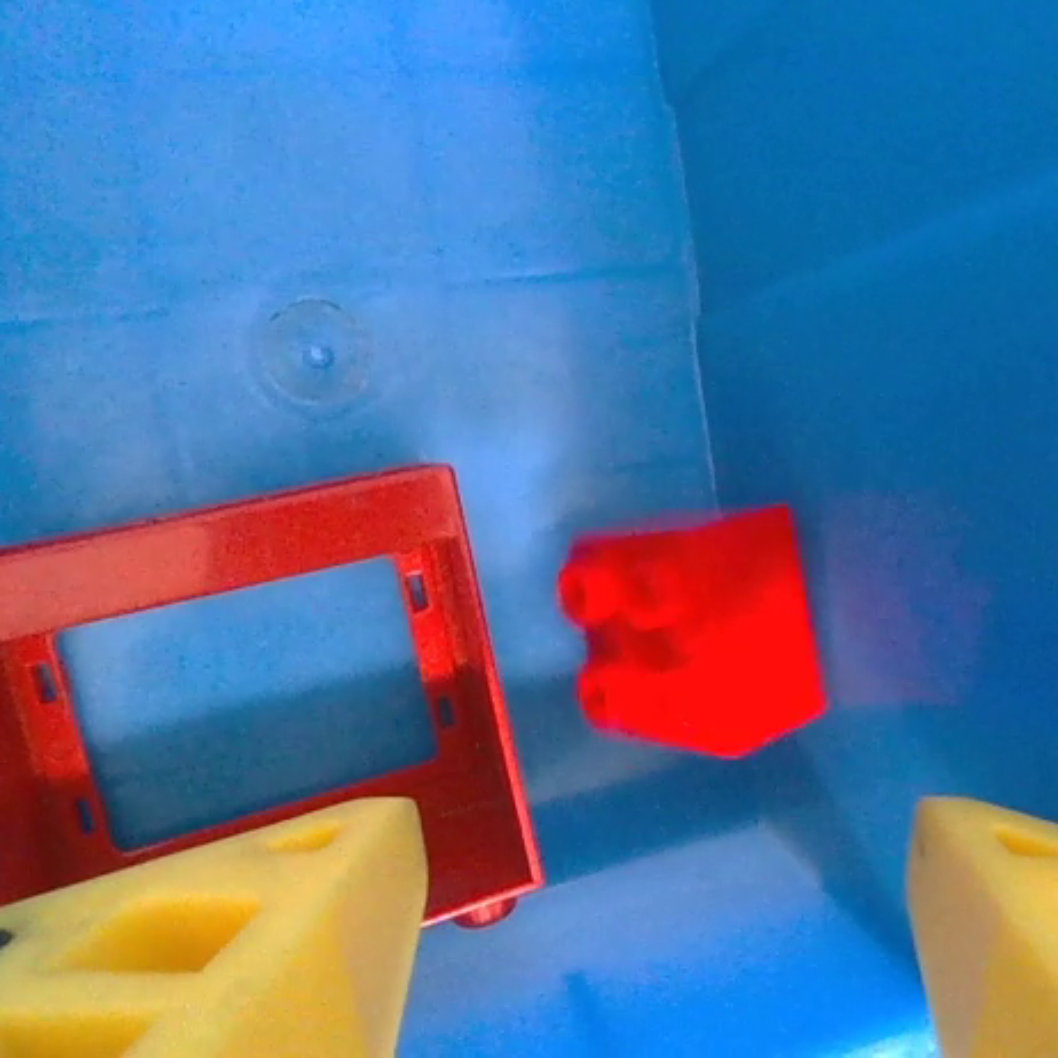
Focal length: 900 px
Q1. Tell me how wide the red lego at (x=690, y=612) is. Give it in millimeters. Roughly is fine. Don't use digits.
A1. thirty-five millimetres

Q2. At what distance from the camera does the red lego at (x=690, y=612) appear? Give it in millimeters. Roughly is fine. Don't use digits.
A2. one hundred twenty-six millimetres

